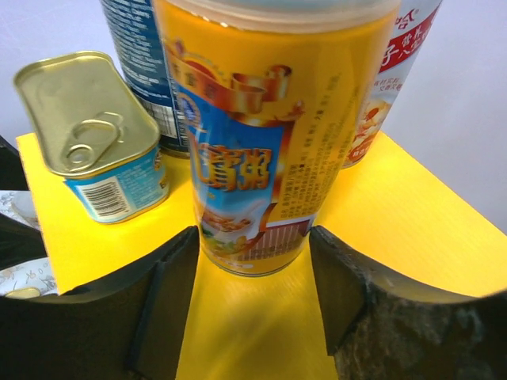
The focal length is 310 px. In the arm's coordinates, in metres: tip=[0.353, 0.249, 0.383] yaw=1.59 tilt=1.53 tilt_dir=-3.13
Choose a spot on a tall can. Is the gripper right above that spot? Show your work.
Tall can: at (414, 21)
Going straight down, the gripper lands at: (252, 259)
Offset right in the image ≈ 0.068 m
Offset up in the image ≈ 0.069 m
Image right, in the arm's axes = (cos(yaw), sin(yaw)) = (cos(1.59), sin(1.59)) = (-0.019, 1.000)
Image up, in the arm's axes = (-sin(yaw), cos(yaw)) = (-1.000, -0.019)
Move = offset right × image right + offset up × image up = 0.068 × (-0.019, 1.000) + 0.069 × (-1.000, -0.019) = (-0.070, 0.067) m
New position = tip + move = (0.353, 0.249) + (-0.070, 0.067) = (0.283, 0.316) m
Length of the move = √((-0.070)² + 0.067²) = 0.097 m
Lined up (within 0.02 m)? 0.097 ≥ 0.02, so no
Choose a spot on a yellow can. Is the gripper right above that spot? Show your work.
Yellow can: at (273, 77)
Going straight down, the gripper lands at: (252, 259)
Offset right in the image ≈ 0.000 m
Offset up in the image ≈ -0.015 m, ignoring height (the point only appears above the landing spot because of the viewpoint)
Image right, in the arm's axes = (cos(yaw), sin(yaw)) = (cos(1.59), sin(1.59)) = (-0.019, 1.000)
Image up, in the arm's axes = (-sin(yaw), cos(yaw)) = (-1.000, -0.019)
Move = offset right × image right + offset up × image up = 0.000 × (-0.019, 1.000) + (-0.015) × (-1.000, -0.019) = (0.015, 0.000) m
New position = tip + move = (0.353, 0.249) + (0.015, 0.000) = (0.368, 0.249) m
Length of the move = √(0.015² + 0.000²) = 0.015 m
Lined up (within 0.02 m)? 0.015 < 0.02, so yes
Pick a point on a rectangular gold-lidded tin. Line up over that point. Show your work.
Rectangular gold-lidded tin: at (97, 136)
Going straight down, the gripper lands at: (252, 259)
Offset right in the image ≈ -0.081 m
Offset up in the image ≈ 0.043 m
Image right, in the arm's axes = (cos(yaw), sin(yaw)) = (cos(1.59), sin(1.59)) = (-0.019, 1.000)
Image up, in the arm's axes = (-sin(yaw), cos(yaw)) = (-1.000, -0.019)
Move = offset right × image right + offset up × image up = -0.081 × (-0.019, 1.000) + 0.043 × (-1.000, -0.019) = (-0.041, -0.082) m
New position = tip + move = (0.353, 0.249) + (-0.041, -0.082) = (0.312, 0.167) m
Length of the move = √((-0.041)² + (-0.082)²) = 0.092 m
Lined up to begin with (within 0.02 m)? 0.092 ≥ 0.02, so no
